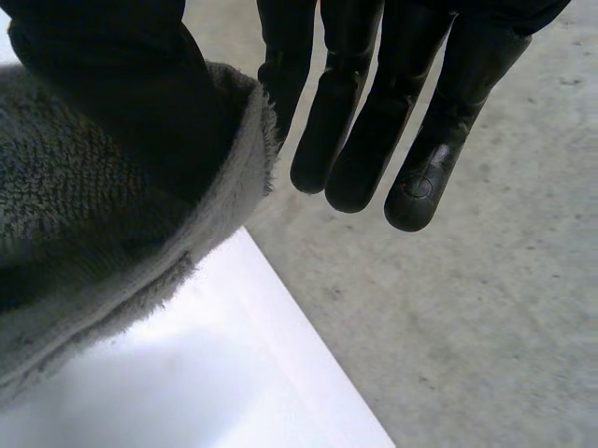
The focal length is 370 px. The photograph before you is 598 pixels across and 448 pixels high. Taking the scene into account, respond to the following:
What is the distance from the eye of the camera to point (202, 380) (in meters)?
0.438

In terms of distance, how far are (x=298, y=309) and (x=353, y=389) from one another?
16.8cm

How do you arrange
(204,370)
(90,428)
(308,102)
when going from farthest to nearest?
(308,102)
(204,370)
(90,428)

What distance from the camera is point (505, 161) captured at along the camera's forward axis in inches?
22.63

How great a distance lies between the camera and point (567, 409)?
20.76 inches

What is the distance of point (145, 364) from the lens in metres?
0.401

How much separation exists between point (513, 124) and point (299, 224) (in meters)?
0.394

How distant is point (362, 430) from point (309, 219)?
365mm

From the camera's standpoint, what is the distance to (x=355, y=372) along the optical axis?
2.135ft

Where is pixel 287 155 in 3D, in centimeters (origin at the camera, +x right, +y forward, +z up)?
(-1.7, 72.7, 13.0)

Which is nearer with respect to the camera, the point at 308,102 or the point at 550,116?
the point at 550,116

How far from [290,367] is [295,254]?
21.9 centimetres

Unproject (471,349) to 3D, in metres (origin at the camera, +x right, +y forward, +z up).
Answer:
(0.279, 0.580, -0.204)

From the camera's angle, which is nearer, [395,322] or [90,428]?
[90,428]

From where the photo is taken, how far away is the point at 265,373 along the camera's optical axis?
515mm

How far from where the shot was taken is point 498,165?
578 millimetres

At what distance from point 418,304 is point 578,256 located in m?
0.241

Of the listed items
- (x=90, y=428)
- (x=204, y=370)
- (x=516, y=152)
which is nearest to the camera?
(x=90, y=428)

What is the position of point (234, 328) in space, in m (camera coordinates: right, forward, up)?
(-0.087, 0.519, -0.151)

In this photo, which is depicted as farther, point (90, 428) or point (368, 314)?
point (368, 314)

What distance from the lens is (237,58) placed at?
0.786 metres

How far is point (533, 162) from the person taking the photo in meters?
0.559

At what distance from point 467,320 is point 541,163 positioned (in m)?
0.267
